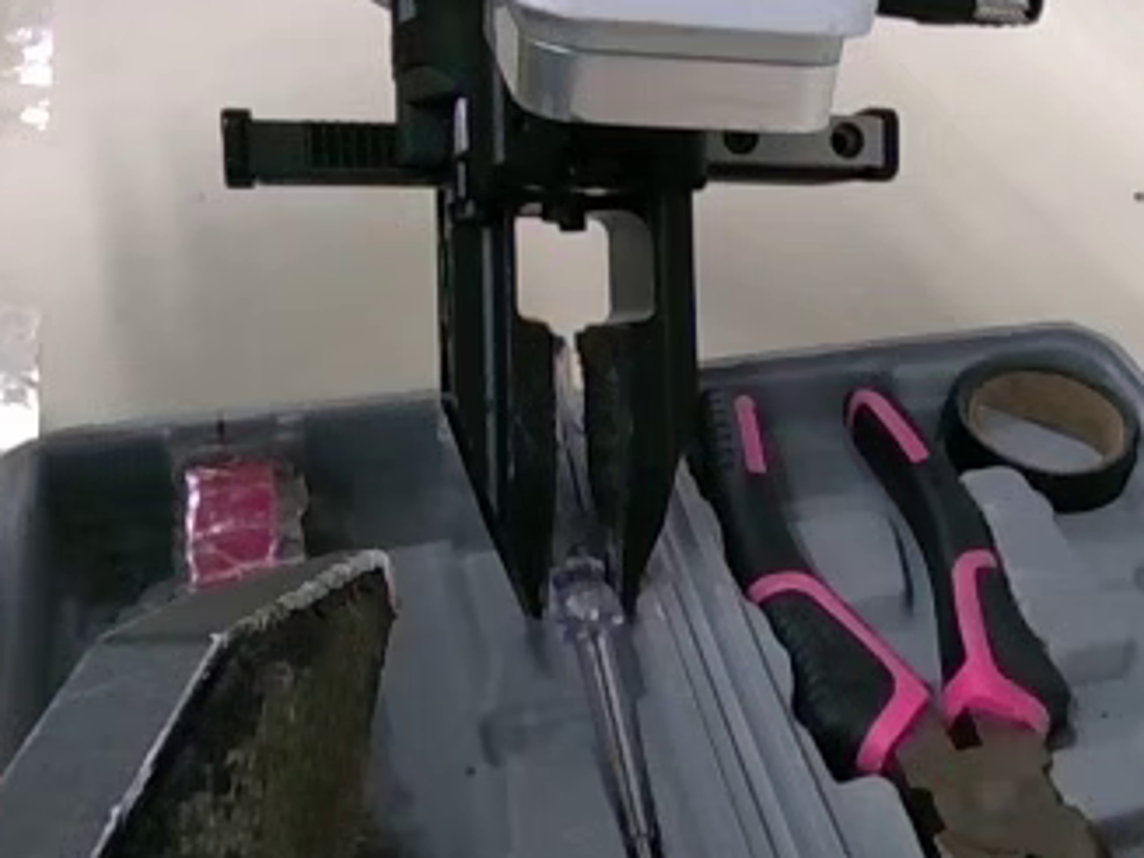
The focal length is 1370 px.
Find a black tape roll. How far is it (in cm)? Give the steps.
Location: (1054, 397)
Edges: (952, 389), (1132, 466)
Apparent size = √((1132 - 952)² + (466 - 389)²) = 196 px
Real size ≈ 4.4 cm
Distance from the camera = focal length × real size / apparent size = 1370 × 4.4 / 196 = 30.8 cm
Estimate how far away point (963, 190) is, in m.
0.421
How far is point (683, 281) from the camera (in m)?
0.240
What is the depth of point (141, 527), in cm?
27.6
